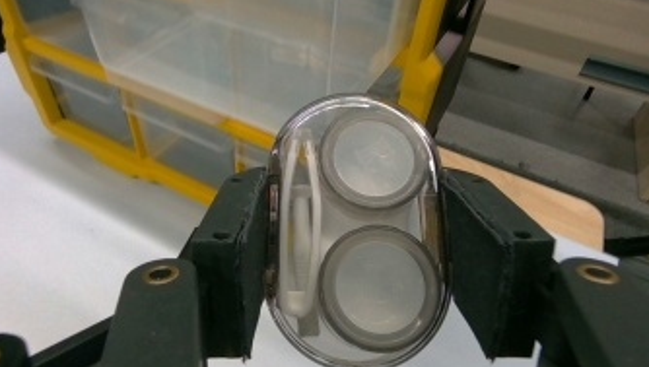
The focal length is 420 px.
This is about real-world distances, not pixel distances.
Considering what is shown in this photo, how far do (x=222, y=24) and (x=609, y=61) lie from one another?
134.6cm

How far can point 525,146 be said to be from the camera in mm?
1588

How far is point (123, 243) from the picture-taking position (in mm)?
372

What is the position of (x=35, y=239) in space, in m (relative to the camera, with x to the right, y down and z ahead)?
(-0.255, 0.050, 0.367)

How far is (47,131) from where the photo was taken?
0.475 m

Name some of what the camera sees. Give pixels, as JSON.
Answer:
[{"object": "clear oval case", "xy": [354, 233]}]

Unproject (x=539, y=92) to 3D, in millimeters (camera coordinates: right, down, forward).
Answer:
(961, -410, 1891)

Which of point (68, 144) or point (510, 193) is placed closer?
point (68, 144)

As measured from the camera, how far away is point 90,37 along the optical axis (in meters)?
0.323

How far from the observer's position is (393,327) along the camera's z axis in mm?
85

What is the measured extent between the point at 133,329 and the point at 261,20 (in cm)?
21.6

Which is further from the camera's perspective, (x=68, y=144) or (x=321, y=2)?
(x=68, y=144)

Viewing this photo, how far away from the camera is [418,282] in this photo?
0.282ft

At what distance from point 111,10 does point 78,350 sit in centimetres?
30.7

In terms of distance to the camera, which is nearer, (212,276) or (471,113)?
(212,276)

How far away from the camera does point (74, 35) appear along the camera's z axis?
1.147 feet

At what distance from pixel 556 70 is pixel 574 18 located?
16.2 centimetres

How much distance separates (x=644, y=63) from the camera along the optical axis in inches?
47.01
